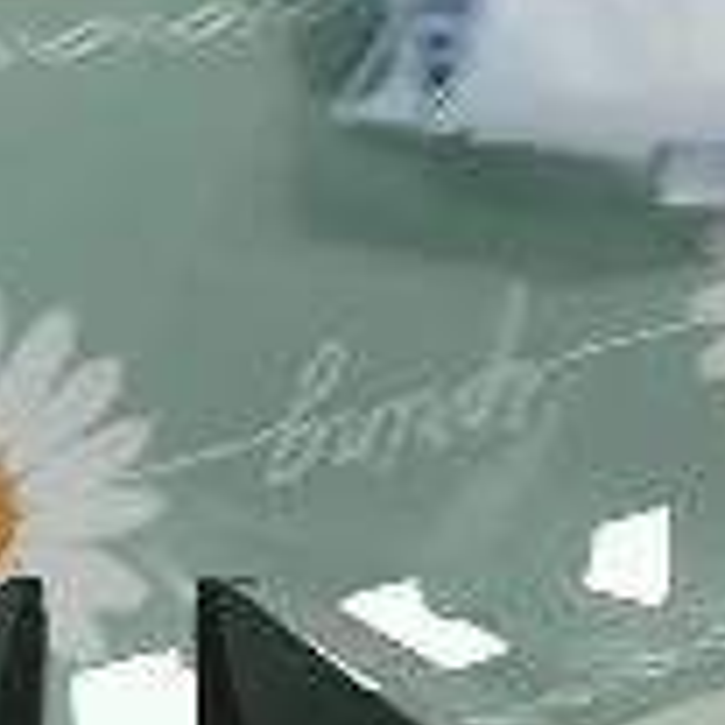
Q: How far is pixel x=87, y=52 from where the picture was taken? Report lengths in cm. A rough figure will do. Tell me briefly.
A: Roughly 39 centimetres from the viewpoint.
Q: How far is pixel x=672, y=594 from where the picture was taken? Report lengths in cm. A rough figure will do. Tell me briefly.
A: Roughly 55 centimetres from the viewpoint.
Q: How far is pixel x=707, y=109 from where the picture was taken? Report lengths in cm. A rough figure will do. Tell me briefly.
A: Roughly 51 centimetres from the viewpoint.
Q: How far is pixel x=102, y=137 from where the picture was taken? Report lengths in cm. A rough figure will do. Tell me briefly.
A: Roughly 40 centimetres from the viewpoint.
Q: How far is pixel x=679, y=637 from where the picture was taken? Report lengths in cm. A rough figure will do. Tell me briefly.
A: Roughly 55 centimetres from the viewpoint.
